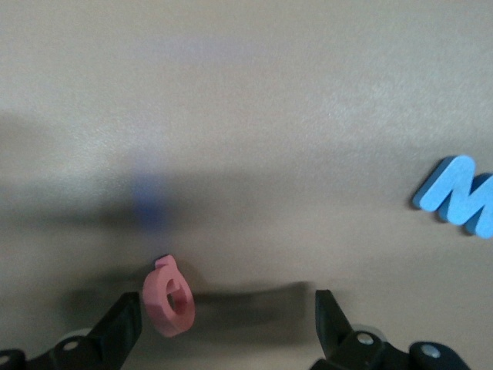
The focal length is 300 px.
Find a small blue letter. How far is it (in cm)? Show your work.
Position in the image: (461, 196)
Edge pixels: (450, 222), (474, 173)
Apparent size = sqrt((474 - 450)^2 + (222 - 173)^2) = 55 px
Actual size: about 2.6 cm
Distance = focal length * actual size / apparent size = 300 * 2.6 / 55 = 14.2 cm
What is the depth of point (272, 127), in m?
0.15
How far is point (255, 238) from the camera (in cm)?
15.5
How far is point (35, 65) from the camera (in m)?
0.15
